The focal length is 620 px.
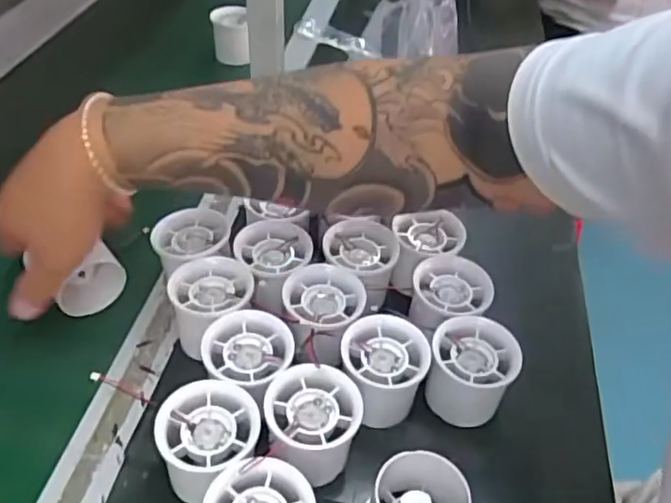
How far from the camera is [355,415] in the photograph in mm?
362

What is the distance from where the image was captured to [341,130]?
0.353 m

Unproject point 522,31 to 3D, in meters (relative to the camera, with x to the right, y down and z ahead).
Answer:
(0.317, -0.374, 1.058)

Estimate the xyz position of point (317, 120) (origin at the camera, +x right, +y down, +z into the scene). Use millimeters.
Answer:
(-10, -74, 354)

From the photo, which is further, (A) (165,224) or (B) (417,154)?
(A) (165,224)

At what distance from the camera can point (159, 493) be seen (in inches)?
14.66

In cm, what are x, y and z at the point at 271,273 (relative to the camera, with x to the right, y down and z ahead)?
(-4.5, 1.6, 44.2)

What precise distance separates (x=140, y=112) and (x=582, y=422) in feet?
1.164

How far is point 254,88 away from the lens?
359mm

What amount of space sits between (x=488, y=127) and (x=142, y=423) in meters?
0.281

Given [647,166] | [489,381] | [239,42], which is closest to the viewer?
[647,166]

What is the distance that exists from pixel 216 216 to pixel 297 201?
0.115 m

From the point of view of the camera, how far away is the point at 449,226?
1.603 ft

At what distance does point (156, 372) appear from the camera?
0.431 metres

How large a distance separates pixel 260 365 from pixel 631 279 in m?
0.442

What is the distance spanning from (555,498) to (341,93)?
0.278 meters

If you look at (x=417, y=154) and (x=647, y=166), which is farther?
(x=417, y=154)

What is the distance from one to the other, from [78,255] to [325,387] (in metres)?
0.173

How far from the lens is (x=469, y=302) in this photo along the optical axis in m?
0.444

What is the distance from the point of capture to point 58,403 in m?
0.405

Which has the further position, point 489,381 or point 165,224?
point 165,224

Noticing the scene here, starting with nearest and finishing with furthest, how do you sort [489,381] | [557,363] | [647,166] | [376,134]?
[647,166]
[376,134]
[489,381]
[557,363]

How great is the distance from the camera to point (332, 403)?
37.3cm
